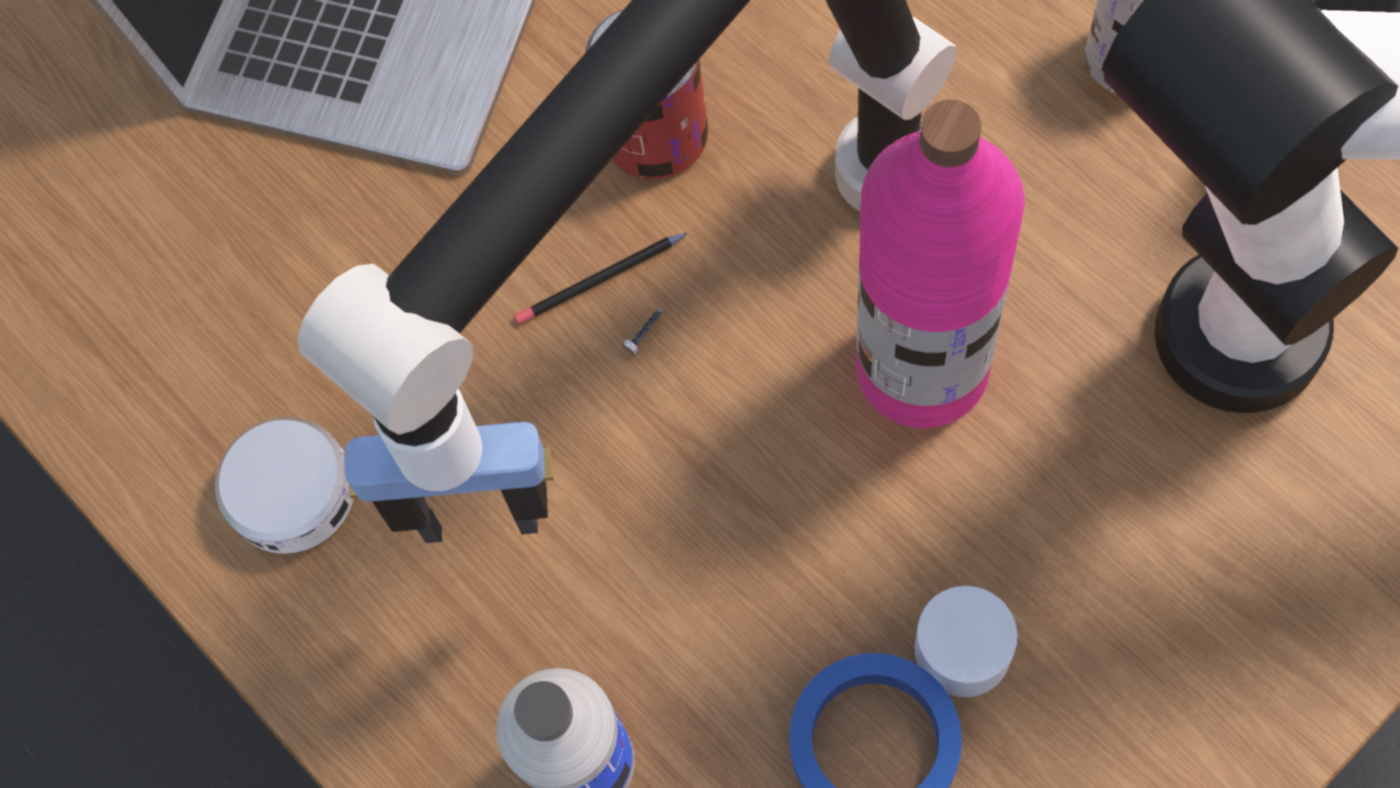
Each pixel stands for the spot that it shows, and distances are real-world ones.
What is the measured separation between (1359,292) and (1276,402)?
0.363ft

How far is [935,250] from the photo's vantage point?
0.939 metres

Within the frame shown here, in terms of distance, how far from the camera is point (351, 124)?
4.152ft

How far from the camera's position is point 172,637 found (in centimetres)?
178.0

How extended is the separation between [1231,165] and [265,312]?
718mm

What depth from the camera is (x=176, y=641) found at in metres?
1.778

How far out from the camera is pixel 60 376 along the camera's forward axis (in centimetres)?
122.1

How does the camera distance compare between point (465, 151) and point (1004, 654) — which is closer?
point (1004, 654)

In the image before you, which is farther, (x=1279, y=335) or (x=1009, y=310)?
(x=1009, y=310)

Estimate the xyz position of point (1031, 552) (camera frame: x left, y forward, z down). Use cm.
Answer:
(-20.9, 112.8, 10.0)

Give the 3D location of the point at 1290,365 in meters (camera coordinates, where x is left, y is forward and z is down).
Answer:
(-0.372, 1.125, -0.018)

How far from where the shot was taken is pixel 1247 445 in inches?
45.03

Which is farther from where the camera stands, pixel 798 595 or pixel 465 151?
pixel 465 151

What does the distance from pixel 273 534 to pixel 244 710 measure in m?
0.677

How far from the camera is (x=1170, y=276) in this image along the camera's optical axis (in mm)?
1191

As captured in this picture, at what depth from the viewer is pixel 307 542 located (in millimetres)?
1147

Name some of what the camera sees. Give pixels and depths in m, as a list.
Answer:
- bottle [934,267]: 0.947 m
- cylinder [966,640]: 1.069 m

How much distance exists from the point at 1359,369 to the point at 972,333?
11.69 inches
